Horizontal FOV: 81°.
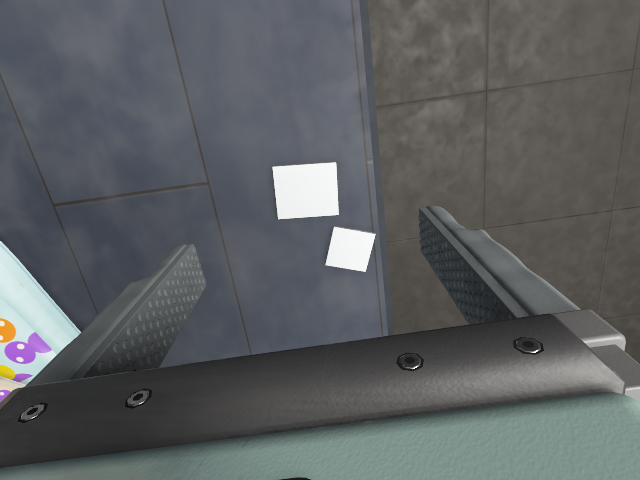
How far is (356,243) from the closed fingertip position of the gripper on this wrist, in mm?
119

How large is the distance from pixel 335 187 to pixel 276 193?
45mm

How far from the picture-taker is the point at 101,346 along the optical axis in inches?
4.30

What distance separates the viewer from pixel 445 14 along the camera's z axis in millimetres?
949

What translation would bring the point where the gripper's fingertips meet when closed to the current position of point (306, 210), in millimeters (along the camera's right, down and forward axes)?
(-5, -27, 103)

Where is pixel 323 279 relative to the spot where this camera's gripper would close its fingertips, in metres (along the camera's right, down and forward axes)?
(0.009, 0.029, 0.128)

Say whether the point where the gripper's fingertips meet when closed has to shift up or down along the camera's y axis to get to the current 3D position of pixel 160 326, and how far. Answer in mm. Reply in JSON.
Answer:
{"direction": "down", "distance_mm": 28}

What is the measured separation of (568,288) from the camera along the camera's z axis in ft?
4.09

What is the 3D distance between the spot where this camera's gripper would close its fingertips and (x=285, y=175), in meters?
0.11

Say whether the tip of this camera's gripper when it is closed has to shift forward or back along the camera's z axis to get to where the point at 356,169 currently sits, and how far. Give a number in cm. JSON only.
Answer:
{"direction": "forward", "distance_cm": 9.6}

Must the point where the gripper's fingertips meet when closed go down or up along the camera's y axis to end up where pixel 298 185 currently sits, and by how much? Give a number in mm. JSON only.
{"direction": "up", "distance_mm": 45}

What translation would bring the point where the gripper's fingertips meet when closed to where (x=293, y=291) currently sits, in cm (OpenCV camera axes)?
(-1.7, 4.0, 13.1)

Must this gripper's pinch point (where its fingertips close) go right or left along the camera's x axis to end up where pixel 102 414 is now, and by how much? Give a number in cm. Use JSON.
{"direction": "left", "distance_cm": 3.3}

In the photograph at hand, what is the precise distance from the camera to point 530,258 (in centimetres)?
120.2

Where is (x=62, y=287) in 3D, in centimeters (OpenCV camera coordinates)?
(-21.3, 3.9, 30.8)

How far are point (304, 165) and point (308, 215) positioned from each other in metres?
0.04

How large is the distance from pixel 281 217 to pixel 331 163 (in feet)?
0.19

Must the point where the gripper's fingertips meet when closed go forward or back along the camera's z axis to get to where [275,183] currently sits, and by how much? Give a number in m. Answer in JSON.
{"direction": "forward", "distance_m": 0.094}

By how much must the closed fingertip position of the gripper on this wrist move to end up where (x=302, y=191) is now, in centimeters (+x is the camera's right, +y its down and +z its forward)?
(-0.8, -4.1, 9.7)

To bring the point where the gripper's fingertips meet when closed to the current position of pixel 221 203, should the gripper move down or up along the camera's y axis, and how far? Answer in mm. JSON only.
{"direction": "up", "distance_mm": 32}
